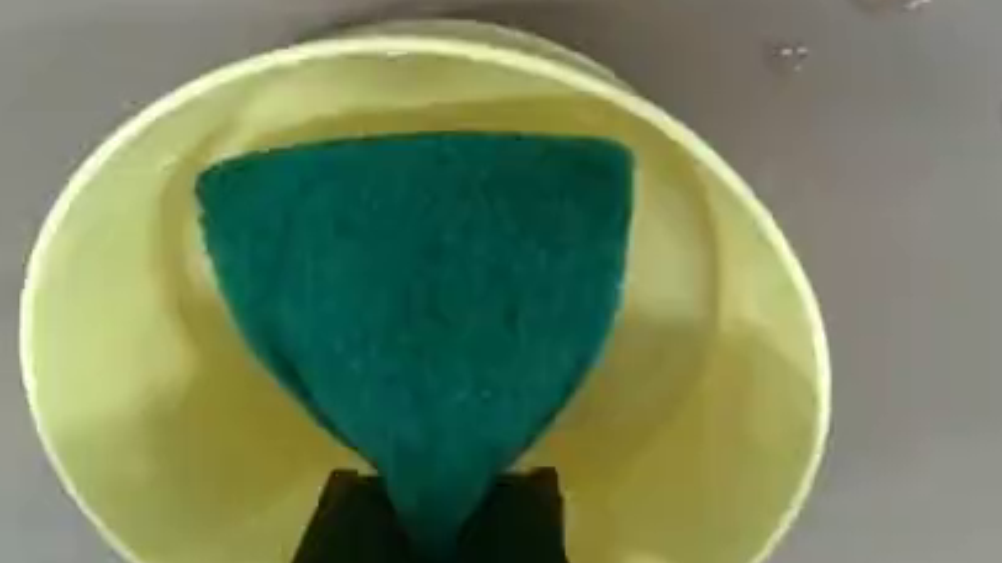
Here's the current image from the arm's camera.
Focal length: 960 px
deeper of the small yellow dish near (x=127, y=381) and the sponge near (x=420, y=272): The small yellow dish.
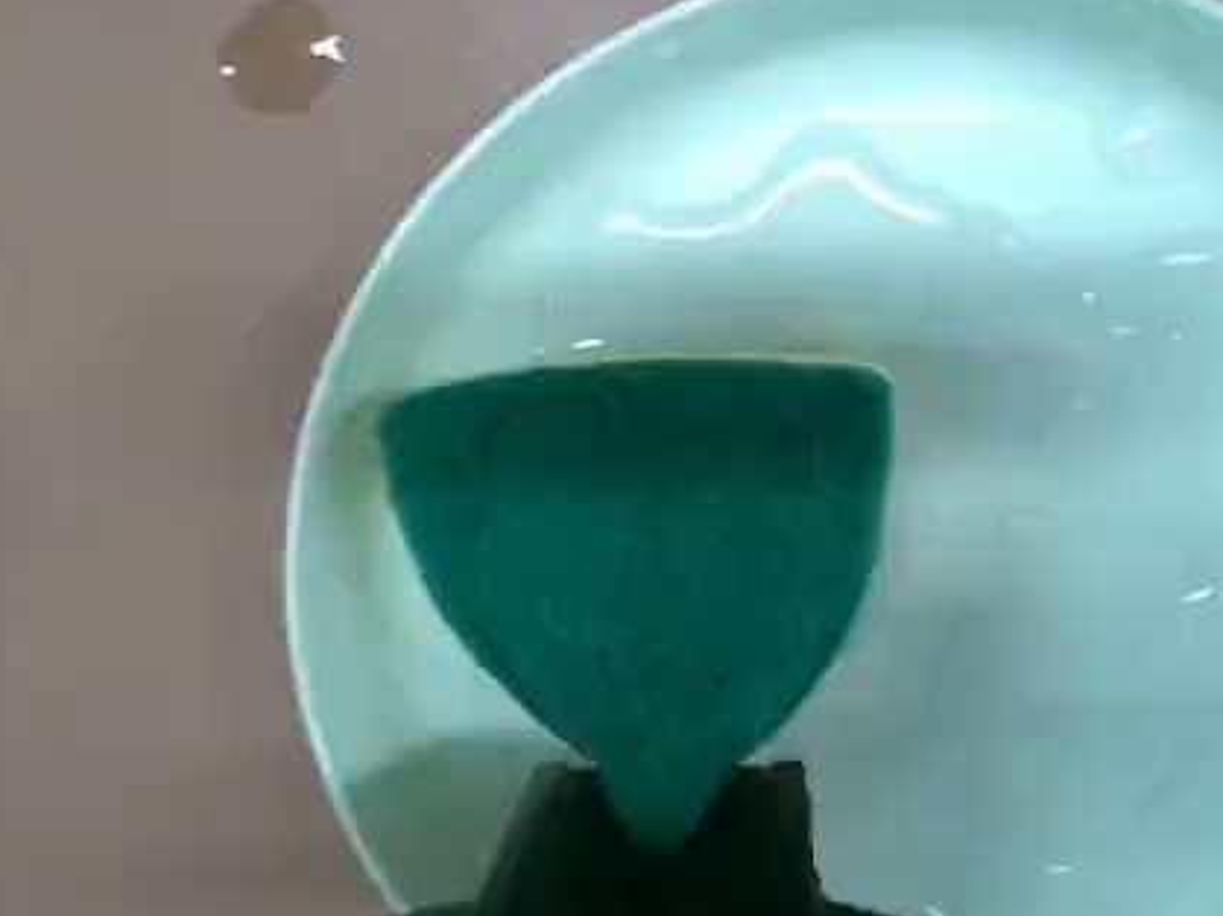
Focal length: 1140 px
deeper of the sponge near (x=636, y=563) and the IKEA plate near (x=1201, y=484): The IKEA plate.
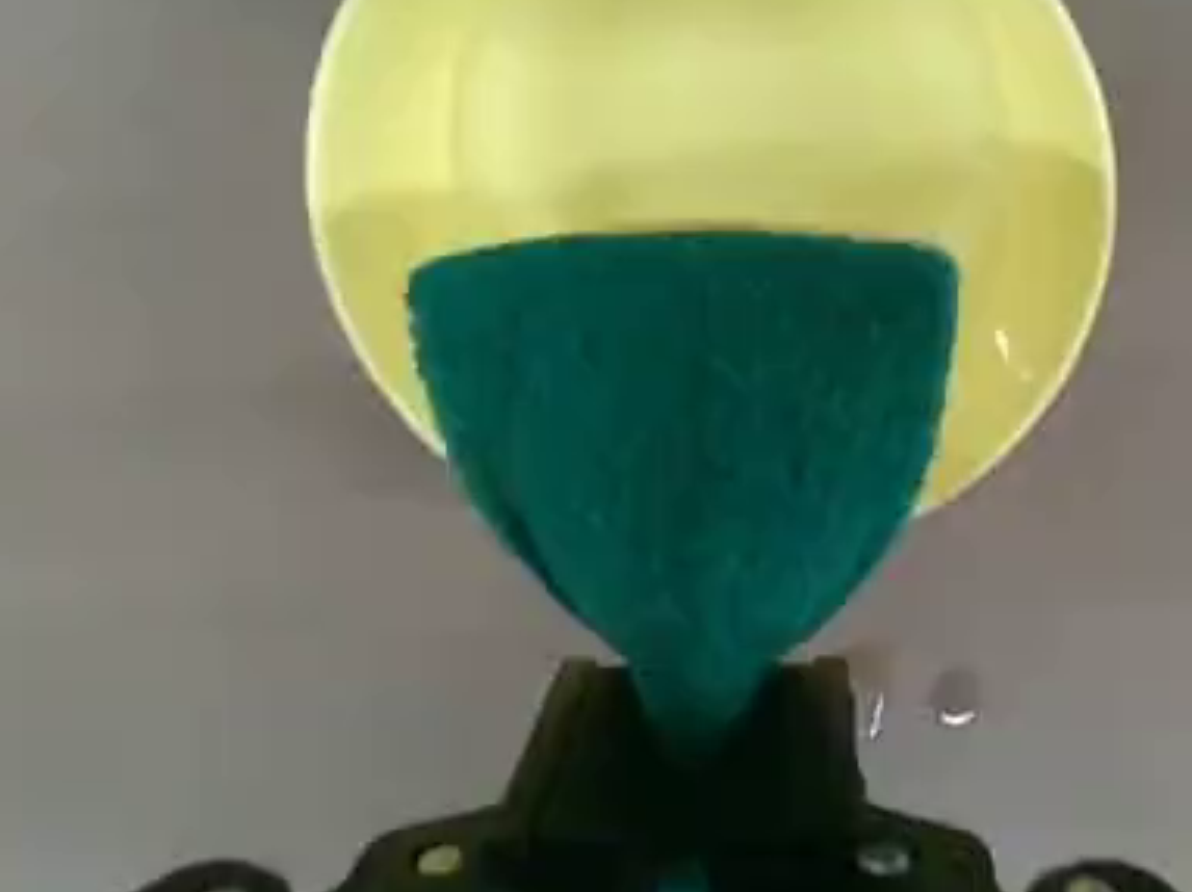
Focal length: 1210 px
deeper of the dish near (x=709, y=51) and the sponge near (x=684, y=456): The dish.
